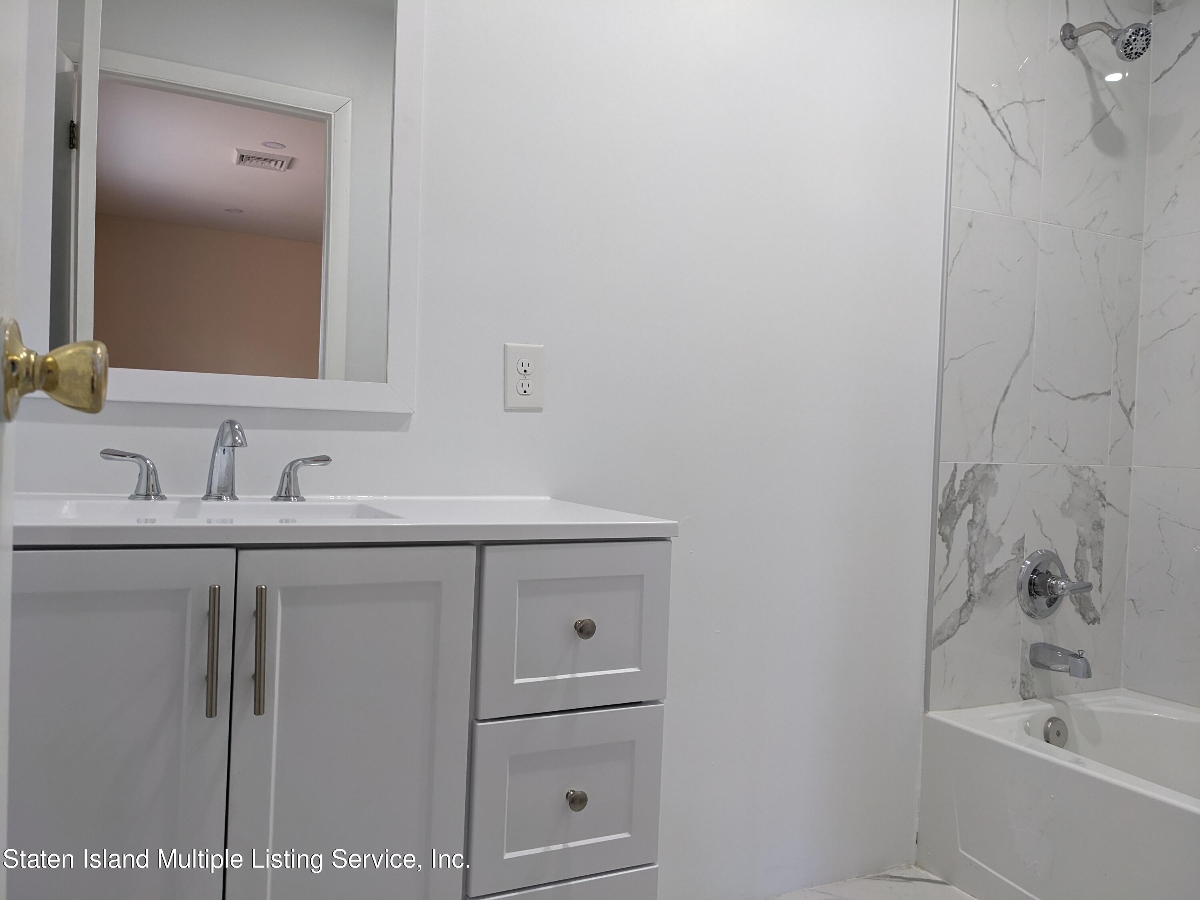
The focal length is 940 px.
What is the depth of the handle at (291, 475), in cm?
152.0
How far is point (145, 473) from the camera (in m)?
1.388
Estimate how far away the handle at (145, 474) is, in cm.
141.5
